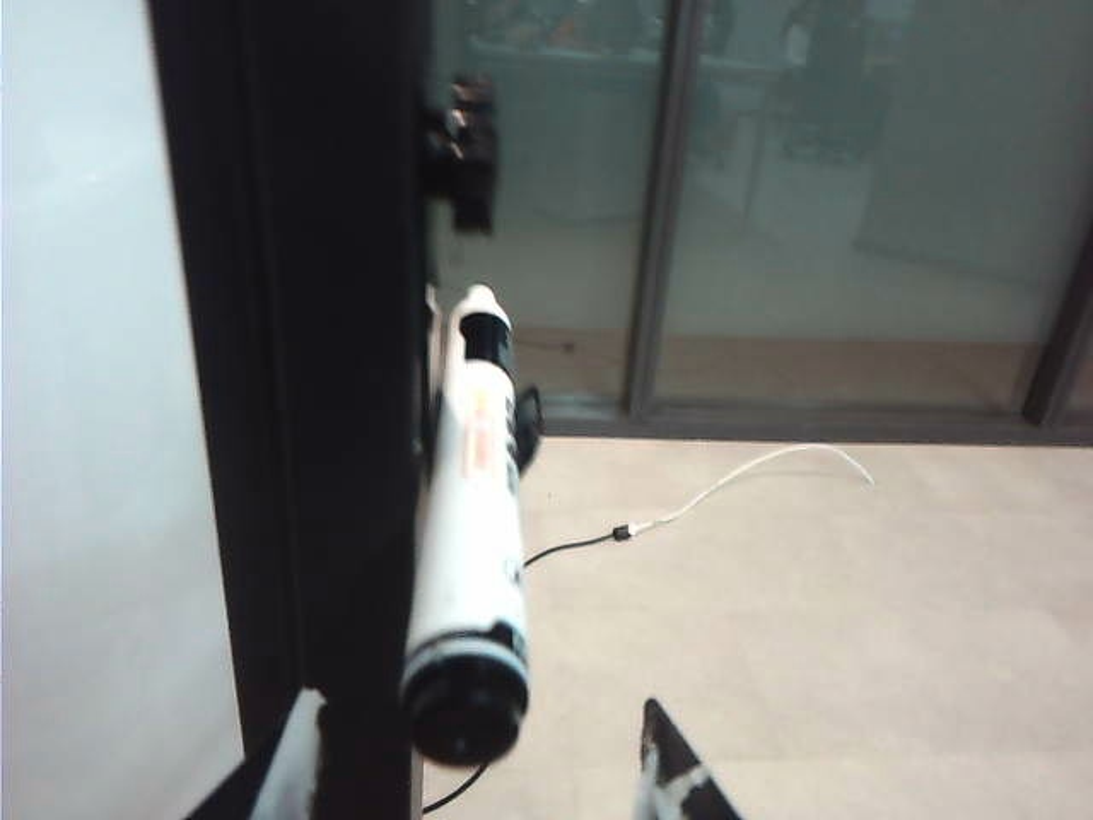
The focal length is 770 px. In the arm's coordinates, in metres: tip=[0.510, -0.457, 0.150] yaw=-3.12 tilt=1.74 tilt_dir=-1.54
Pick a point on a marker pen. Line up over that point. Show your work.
Marker pen: at (467, 530)
Going straight down, the gripper lands at: (483, 709)
Gap right in the picture ≈ -0.005 m
Gap up in the picture ≈ 0.019 m
Picture right, in the arm's axes = (cos(yaw), sin(yaw)) = (cos(-3.12), sin(-3.12)) = (-1.000, -0.022)
Picture up, in the arm's axes = (-sin(yaw), cos(yaw)) = (0.022, -1.000)
Move = gap right * picture right + gap up * picture up = -0.005 * (-1.000, -0.022) + 0.019 * (0.022, -1.000) = (0.005, -0.019) m
New position = tip + move = (0.510, -0.457) + (0.005, -0.019) = (0.515, -0.476) m
Length of the move = sqrt(0.005^2 + (-0.019)^2) = 0.01965 m
Lined up before moving (within 0.02 m)? 0.01965 < 0.02, so yes
